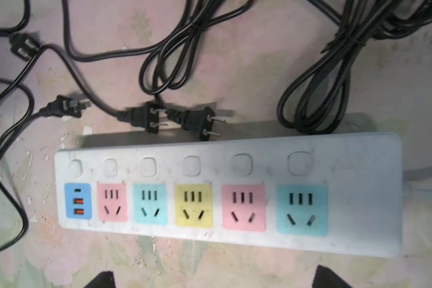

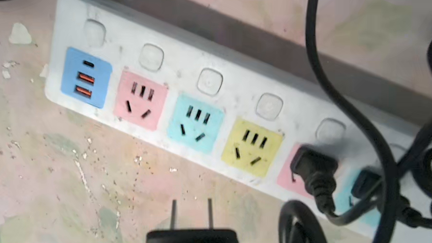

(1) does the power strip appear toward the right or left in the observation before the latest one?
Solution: right
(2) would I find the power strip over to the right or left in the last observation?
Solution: left
